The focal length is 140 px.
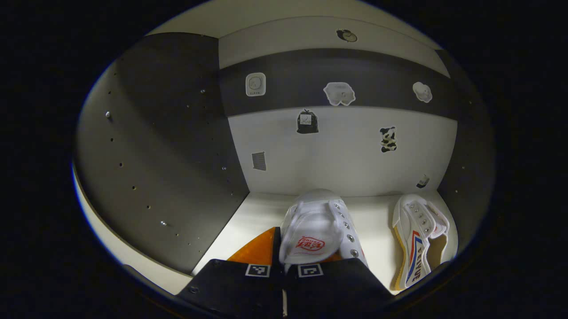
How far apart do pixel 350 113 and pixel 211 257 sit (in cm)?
36.0

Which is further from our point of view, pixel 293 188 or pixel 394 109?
pixel 293 188

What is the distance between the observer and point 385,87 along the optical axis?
0.149 m

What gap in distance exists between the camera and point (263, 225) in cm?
25.2

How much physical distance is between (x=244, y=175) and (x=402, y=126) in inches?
13.38

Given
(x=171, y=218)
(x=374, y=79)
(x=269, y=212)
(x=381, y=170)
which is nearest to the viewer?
(x=171, y=218)

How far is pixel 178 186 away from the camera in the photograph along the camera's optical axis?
0.143m

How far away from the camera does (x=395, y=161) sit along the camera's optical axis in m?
0.208

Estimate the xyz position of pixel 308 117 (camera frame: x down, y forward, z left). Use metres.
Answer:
(-0.077, 0.212, -0.039)

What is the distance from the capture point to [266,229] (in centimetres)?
24.1

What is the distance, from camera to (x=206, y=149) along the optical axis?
0.650 ft

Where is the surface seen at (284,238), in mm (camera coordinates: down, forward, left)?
(75, 103, -1)

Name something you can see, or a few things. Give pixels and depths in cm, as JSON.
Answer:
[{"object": "cabinet shelf", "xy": [249, 217], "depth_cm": 27.5}]

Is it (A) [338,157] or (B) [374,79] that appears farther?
(A) [338,157]

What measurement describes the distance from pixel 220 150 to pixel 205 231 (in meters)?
0.160

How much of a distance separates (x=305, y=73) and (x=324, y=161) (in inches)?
6.77

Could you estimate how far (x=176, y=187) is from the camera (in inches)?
5.49

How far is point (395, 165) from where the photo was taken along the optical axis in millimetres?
212
